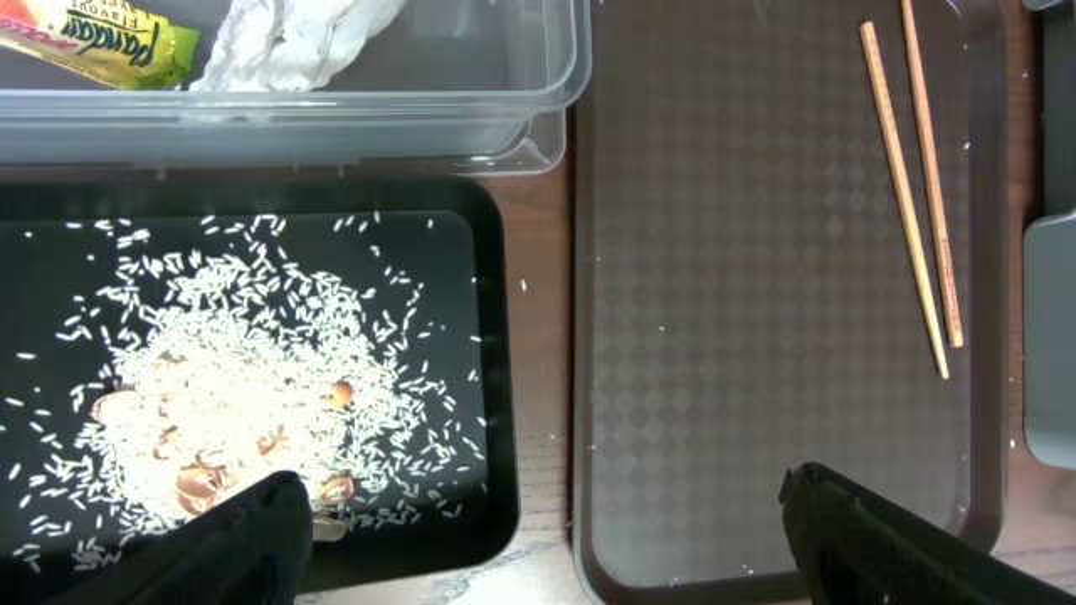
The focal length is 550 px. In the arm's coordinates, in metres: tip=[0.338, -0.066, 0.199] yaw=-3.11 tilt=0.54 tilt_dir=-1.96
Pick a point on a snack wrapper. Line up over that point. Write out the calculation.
Snack wrapper: pixel (103, 39)
Spot straight below the gripper: (450, 378)
Gap right in the image ≈ -0.158 m
Gap up in the image ≈ 0.157 m
Image right, in the arm's axes = (cos(yaw), sin(yaw)) = (cos(-3.11), sin(-3.11)) = (-1.000, -0.032)
Image up, in the arm's axes = (-sin(yaw), cos(yaw)) = (0.032, -1.000)
Move = gap right * image right + gap up * image up = -0.158 * (-1.000, -0.032) + 0.157 * (0.032, -1.000) = (0.163, -0.152) m
Goal = tip + move = (0.338, -0.066) + (0.163, -0.152) = (0.501, -0.218) m
Length of the move = sqrt(0.163^2 + (-0.152)^2) = 0.223 m
Already lined up (within 0.02 m)? 0.223 >= 0.02, so no
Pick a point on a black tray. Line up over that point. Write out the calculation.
Black tray: pixel (757, 372)
Spot straight below the gripper: (450, 378)
Gap right in the image ≈ 0.186 m
Gap up in the image ≈ 0.001 m
Image right, in the arm's axes = (cos(yaw), sin(yaw)) = (cos(-3.11), sin(-3.11)) = (-1.000, -0.032)
Image up, in the arm's axes = (-sin(yaw), cos(yaw)) = (0.032, -1.000)
Move = gap right * image right + gap up * image up = 0.186 * (-1.000, -0.032) + 0.001 * (0.032, -1.000) = (-0.186, -0.007) m
Goal = tip + move = (0.338, -0.066) + (-0.186, -0.007) = (0.152, -0.073) m
Length of the move = sqrt((-0.186)^2 + (-0.007)^2) = 0.186 m
Already lined up (within 0.02 m)? 0.186 >= 0.02, so no
